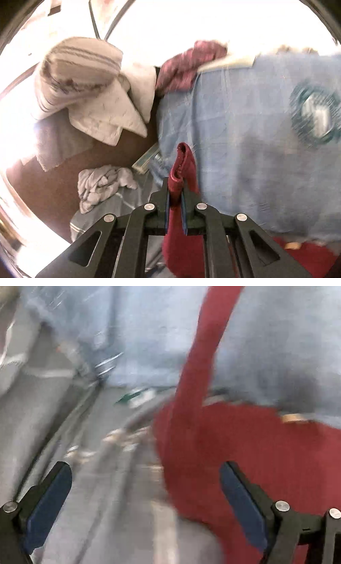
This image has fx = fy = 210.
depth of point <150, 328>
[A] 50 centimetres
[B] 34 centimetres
B
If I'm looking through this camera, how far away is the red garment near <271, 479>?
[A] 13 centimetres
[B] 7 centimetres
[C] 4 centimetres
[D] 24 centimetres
D
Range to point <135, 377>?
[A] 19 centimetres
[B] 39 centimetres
B
